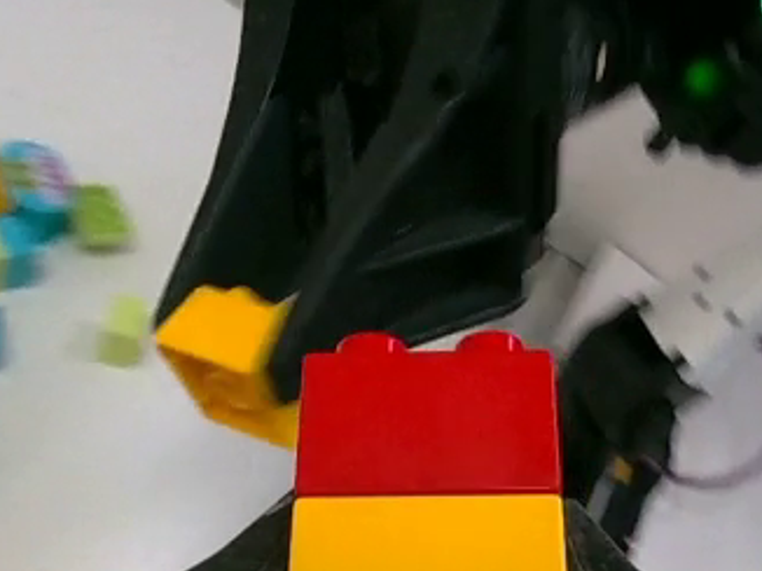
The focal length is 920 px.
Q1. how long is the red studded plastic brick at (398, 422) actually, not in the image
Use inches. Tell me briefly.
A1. The maximum extent of the red studded plastic brick at (398, 422) is roughly 1.2 inches.

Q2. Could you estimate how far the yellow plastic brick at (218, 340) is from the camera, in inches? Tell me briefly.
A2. The yellow plastic brick at (218, 340) has a depth from the camera of 8.4 inches.

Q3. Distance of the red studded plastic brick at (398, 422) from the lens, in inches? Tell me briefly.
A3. In camera coordinates, the red studded plastic brick at (398, 422) has a depth of 4.4 inches.

